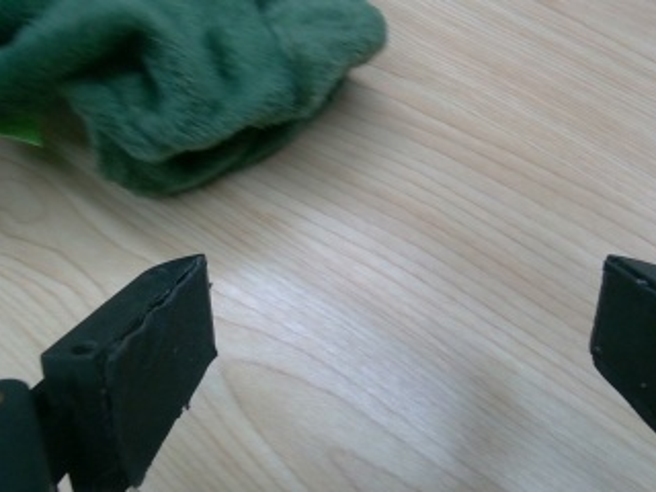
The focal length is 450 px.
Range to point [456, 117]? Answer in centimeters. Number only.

17.4

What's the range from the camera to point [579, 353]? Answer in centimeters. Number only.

12.9

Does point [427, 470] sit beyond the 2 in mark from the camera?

yes

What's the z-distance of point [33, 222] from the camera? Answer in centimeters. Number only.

15.3

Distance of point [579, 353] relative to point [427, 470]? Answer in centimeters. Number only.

5.8

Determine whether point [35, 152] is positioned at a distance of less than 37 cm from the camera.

yes

